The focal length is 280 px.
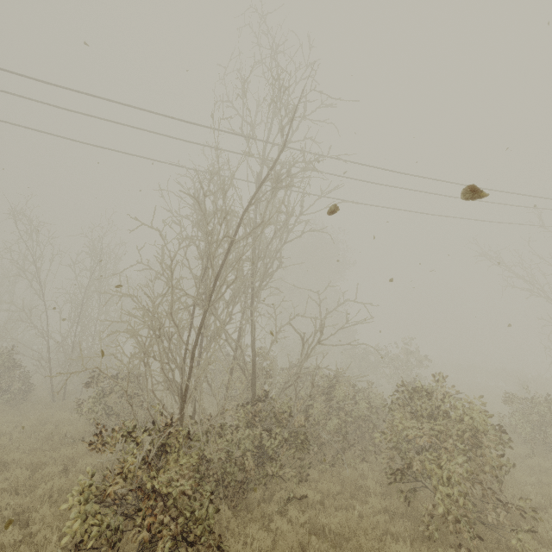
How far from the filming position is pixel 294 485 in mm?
7289

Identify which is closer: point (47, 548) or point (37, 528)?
point (47, 548)

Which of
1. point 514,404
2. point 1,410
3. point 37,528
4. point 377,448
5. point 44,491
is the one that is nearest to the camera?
point 37,528

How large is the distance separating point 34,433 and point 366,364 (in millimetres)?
19858

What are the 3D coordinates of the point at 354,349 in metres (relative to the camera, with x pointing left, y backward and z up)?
(-6.57, -23.23, -6.21)

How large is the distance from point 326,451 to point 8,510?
8.41 m

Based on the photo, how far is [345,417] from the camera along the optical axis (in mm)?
9211

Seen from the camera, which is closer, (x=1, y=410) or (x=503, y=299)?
(x=1, y=410)

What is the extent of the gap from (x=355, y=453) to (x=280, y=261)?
275 inches

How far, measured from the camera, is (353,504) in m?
6.94

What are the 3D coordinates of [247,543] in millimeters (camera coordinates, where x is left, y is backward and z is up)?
(599, -5723, -5553)

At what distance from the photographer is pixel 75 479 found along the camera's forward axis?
752 cm

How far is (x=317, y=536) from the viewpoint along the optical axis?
20.3ft

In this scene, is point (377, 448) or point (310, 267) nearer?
point (377, 448)

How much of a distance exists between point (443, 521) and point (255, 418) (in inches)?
178

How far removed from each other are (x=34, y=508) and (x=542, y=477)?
555 inches

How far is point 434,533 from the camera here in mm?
5488

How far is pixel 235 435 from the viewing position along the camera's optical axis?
7047mm

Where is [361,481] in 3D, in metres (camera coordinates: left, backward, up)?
(-2.47, -7.94, -5.92)

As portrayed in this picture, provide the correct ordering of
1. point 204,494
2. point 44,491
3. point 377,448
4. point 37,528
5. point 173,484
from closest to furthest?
point 173,484
point 204,494
point 37,528
point 44,491
point 377,448

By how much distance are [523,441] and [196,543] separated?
13164 millimetres

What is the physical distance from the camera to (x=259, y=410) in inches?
329

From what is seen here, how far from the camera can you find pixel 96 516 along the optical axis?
4.43 metres
